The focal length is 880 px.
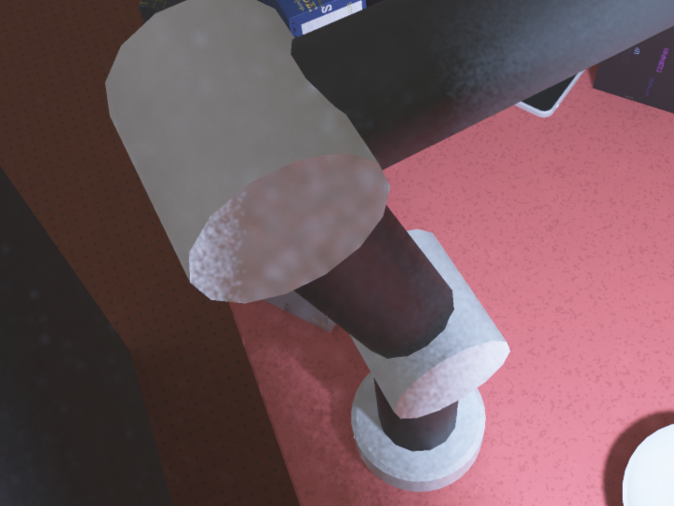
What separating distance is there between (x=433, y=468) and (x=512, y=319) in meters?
0.15

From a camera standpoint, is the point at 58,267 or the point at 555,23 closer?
the point at 555,23

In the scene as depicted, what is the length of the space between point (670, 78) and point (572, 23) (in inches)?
19.46

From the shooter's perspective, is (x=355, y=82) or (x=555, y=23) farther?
(x=555, y=23)

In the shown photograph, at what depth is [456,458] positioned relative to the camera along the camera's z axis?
0.63 m

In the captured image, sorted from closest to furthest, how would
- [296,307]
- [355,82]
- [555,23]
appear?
[355,82] → [555,23] → [296,307]

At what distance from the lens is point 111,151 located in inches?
66.25

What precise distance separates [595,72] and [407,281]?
0.52 meters

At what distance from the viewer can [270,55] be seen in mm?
299

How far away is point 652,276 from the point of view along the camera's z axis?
0.73 m

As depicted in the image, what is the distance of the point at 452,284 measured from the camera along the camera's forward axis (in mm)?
497

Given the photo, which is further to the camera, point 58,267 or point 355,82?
point 58,267

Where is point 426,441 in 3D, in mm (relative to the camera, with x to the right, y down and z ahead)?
(63, 132, 619)

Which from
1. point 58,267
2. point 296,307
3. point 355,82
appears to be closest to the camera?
point 355,82

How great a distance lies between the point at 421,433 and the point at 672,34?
402mm

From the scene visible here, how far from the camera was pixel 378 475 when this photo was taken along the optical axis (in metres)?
0.66

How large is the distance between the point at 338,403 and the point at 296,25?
11.47 inches

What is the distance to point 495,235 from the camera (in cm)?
76.3

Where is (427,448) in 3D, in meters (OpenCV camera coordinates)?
(0.065, 0.140, 0.634)

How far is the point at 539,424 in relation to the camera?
26.61 inches

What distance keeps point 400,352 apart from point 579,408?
26.8cm

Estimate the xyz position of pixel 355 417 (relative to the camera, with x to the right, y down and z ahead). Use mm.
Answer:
(14, 122, 655)

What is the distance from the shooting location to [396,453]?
0.64m
